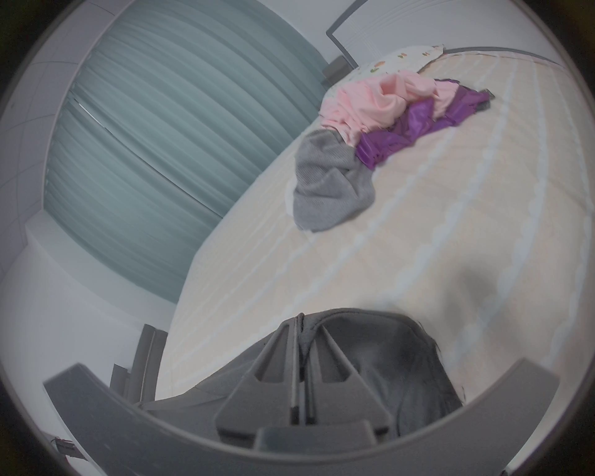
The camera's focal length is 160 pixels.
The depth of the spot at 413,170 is 18.6 cm.
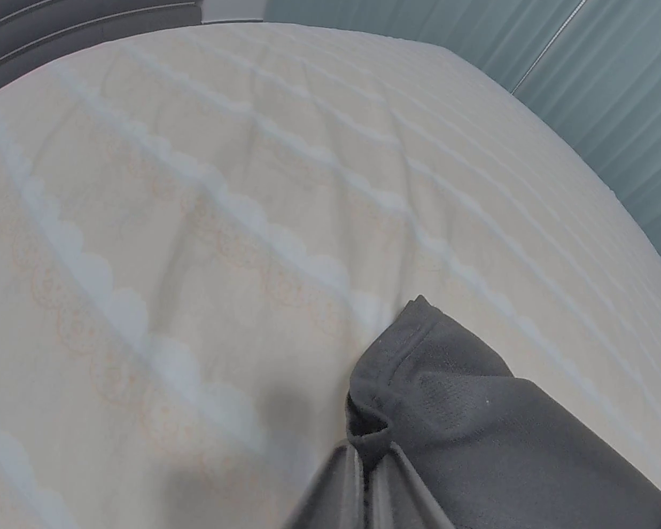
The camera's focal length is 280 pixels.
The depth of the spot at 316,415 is 10.1 cm.
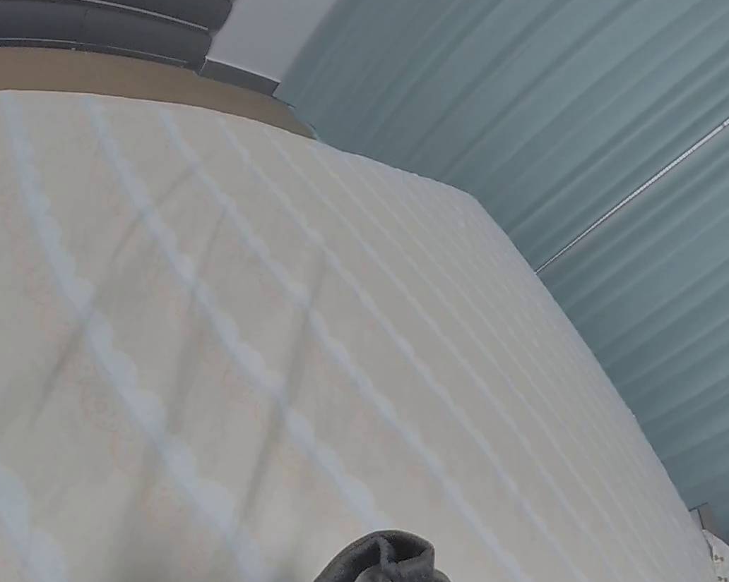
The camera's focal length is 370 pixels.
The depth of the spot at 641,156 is 111.4 cm.
